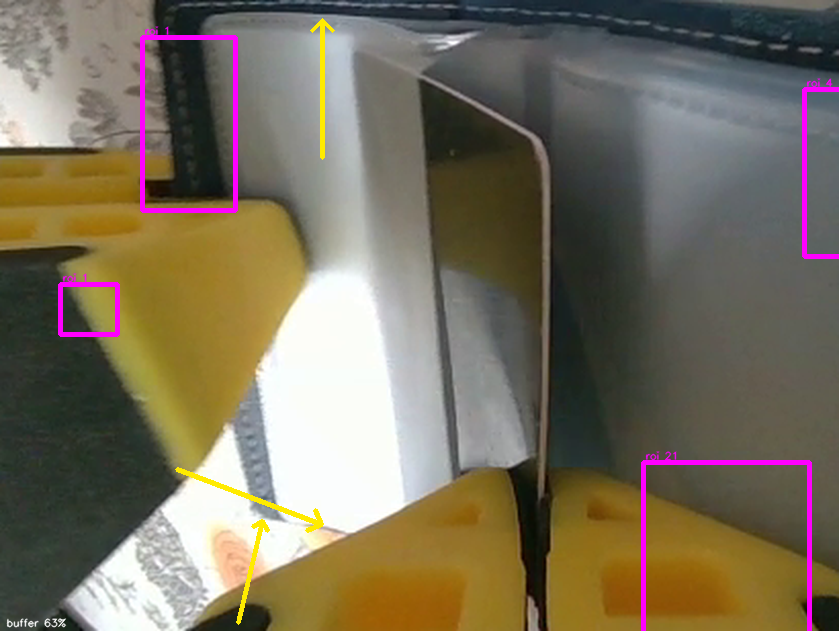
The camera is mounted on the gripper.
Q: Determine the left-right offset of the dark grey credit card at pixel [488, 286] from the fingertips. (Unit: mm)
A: Left by 6 mm.
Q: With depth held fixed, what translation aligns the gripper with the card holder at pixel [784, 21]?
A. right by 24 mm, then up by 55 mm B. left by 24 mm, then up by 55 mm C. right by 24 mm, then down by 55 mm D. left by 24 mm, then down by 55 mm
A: A
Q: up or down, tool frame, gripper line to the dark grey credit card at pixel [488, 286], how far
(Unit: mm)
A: Up by 18 mm.
